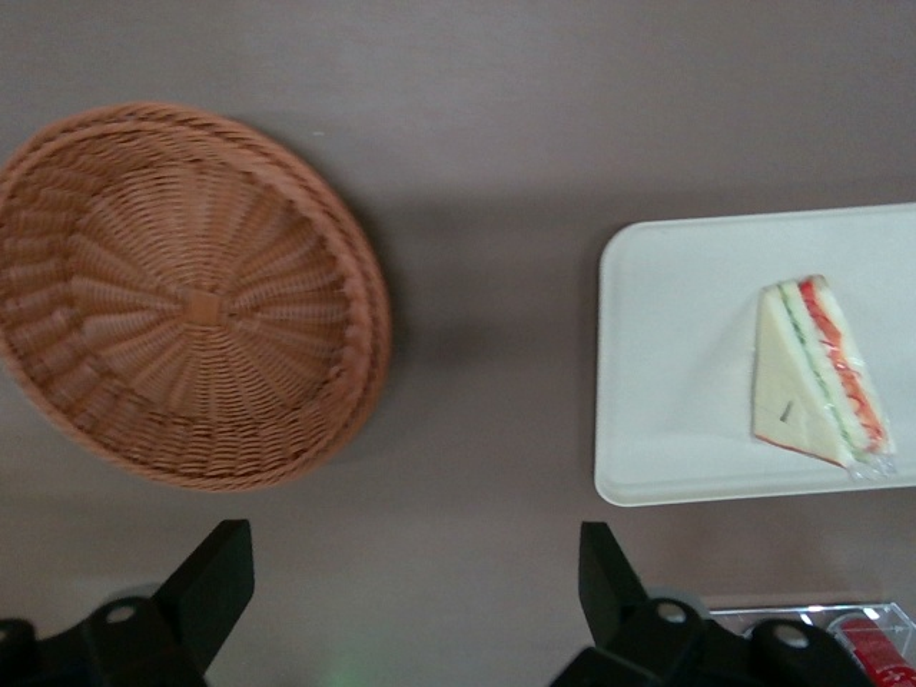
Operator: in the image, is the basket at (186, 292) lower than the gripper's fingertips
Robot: No.
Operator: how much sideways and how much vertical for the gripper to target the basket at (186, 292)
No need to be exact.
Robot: The alignment correction needed for the basket at (186, 292) in the end effector's frame is 202 millimetres to the left and 52 millimetres up.
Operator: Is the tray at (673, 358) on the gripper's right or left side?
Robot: Aligning the TCP with the tray at (673, 358) requires a shift to the right.
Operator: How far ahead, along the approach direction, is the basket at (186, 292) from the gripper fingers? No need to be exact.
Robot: Along the gripper's pointing direction, the basket at (186, 292) lies ahead of the fingertips by 283 millimetres.
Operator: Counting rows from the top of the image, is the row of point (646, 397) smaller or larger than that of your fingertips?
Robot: The row number is smaller for point (646, 397).
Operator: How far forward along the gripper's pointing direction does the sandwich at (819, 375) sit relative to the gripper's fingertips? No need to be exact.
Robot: Only counting the approach direction, the sandwich at (819, 375) is forward of the fingertip plane by 246 millimetres.
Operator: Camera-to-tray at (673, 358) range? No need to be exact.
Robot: Seen from the camera, the tray at (673, 358) lies at a depth of 473 millimetres.
